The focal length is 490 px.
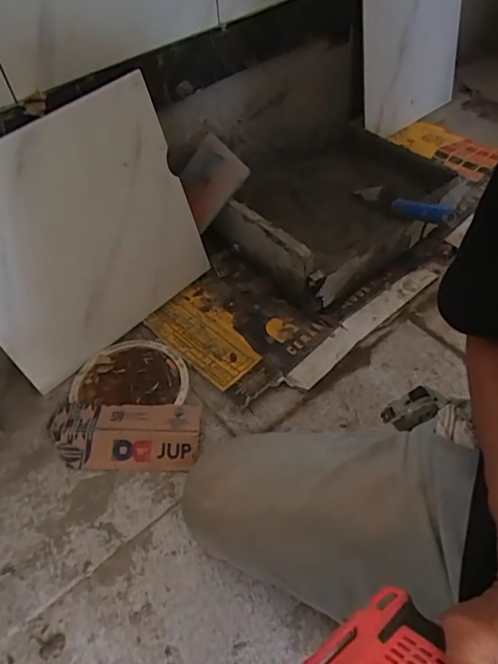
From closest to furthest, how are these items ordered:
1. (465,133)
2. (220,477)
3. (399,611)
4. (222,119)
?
(399,611) < (220,477) < (222,119) < (465,133)

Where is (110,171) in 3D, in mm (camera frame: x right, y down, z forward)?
(-226, -263, 791)

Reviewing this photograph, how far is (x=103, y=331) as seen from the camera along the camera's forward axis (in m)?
0.969

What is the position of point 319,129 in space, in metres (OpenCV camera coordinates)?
(0.181, -0.519, 1.221)

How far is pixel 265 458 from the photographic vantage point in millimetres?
572

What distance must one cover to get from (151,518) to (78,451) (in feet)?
0.526

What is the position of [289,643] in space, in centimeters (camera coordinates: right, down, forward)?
(5.1, 38.2, 62.4)

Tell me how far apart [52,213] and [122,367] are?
285mm

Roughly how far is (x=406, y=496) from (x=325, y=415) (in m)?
0.338

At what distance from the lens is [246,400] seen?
818 mm

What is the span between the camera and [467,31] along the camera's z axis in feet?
4.275

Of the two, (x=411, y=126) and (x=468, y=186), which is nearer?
(x=468, y=186)

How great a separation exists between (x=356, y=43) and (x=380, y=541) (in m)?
1.087

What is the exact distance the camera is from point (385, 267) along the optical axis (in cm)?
99.4

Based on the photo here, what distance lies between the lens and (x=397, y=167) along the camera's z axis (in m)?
1.065

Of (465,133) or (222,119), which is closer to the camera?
(222,119)

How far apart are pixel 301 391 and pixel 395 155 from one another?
2.046 ft

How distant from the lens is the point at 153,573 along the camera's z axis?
0.678 metres

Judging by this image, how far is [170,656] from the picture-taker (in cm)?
62.1

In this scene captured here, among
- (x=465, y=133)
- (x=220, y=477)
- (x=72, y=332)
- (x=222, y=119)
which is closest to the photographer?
(x=220, y=477)

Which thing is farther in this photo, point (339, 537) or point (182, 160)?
point (182, 160)

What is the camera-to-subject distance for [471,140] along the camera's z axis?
4.105ft

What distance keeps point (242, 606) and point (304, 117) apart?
1.035 m
